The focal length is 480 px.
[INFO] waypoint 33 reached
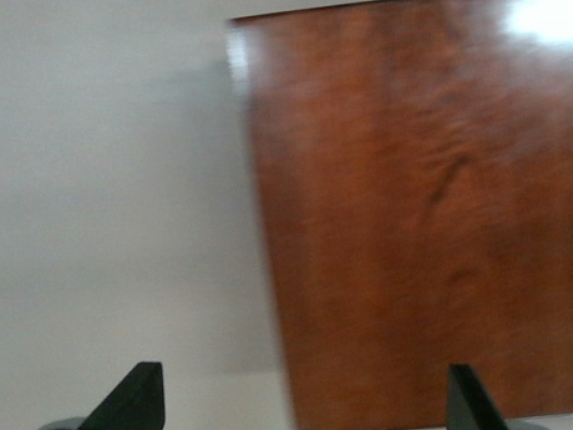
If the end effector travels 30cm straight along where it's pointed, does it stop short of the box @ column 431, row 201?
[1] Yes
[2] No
2
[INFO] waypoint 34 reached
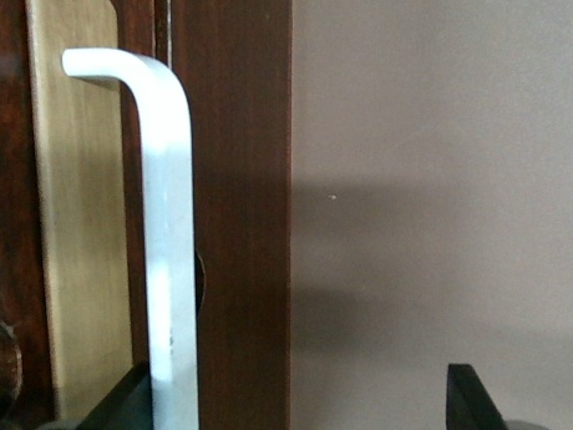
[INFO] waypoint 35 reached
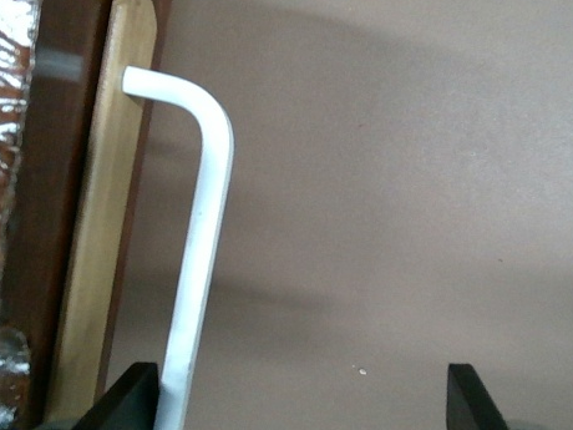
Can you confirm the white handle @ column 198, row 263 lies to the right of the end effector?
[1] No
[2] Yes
1
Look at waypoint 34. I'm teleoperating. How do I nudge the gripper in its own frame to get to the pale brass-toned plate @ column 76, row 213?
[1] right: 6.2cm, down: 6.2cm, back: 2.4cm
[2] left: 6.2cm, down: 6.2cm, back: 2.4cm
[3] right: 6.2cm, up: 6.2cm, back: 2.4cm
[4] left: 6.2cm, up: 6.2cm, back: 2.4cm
4
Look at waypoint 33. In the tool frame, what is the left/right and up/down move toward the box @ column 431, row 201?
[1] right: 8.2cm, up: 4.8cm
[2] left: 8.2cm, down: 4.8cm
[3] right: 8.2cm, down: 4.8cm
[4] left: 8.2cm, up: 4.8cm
1
